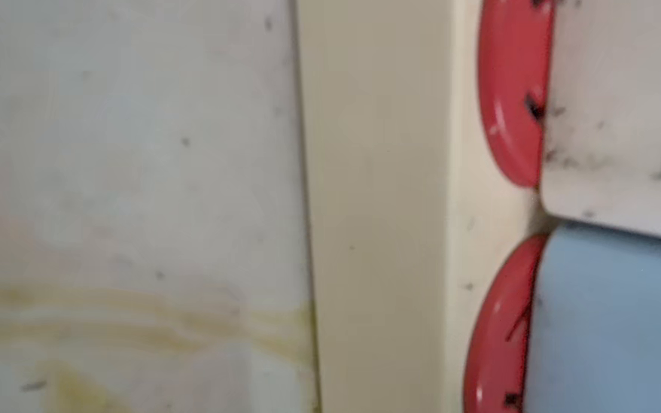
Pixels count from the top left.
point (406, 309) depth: 72 millimetres
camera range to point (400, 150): 68 millimetres
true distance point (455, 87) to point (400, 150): 11 millimetres
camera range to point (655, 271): 64 millimetres
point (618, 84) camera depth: 62 millimetres
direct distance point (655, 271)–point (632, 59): 28 millimetres
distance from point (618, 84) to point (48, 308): 75 millimetres
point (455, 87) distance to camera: 61 millimetres
